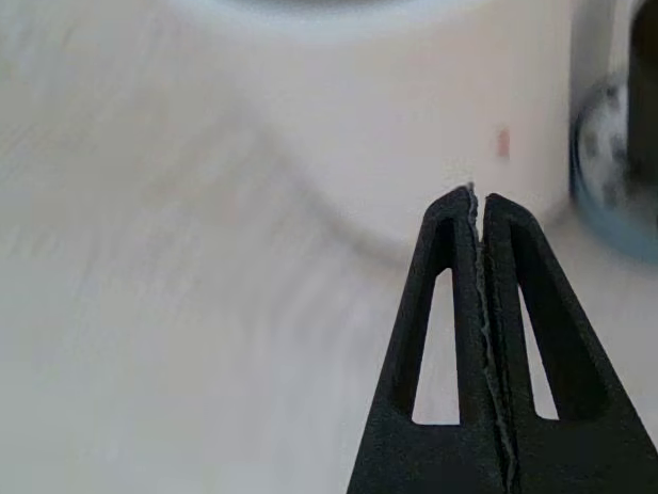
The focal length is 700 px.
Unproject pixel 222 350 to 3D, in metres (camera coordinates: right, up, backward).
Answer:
(-0.068, -0.067, -0.469)

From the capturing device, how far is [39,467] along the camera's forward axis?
47.6 cm

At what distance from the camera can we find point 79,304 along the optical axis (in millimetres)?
517

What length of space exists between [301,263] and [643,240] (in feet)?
0.723

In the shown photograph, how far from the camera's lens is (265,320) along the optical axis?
1.540 ft

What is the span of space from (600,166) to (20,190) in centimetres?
43.8

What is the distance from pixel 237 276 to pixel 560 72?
26.9 centimetres

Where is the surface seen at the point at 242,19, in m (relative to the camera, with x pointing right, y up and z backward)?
(-0.031, 0.083, -0.259)

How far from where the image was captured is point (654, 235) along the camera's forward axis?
0.366 metres

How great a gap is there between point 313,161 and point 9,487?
0.303m

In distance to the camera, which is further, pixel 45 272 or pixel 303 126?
pixel 45 272

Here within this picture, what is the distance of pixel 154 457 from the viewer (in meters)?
0.455

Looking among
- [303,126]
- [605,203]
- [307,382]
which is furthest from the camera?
[307,382]

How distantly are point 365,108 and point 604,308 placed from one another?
0.691 ft

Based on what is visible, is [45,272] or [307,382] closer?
[307,382]

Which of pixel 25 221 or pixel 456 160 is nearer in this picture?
pixel 456 160

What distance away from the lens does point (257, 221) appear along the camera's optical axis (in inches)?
19.71

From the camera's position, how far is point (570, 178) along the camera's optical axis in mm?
402

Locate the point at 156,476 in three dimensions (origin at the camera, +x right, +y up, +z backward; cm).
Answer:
(-10.6, -14.3, -45.0)

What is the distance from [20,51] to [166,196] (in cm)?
22.4

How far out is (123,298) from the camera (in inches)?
20.00

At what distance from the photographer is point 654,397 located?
14.88 inches

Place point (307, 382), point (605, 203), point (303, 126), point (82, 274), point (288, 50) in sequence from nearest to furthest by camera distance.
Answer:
point (288, 50) → point (303, 126) → point (605, 203) → point (307, 382) → point (82, 274)
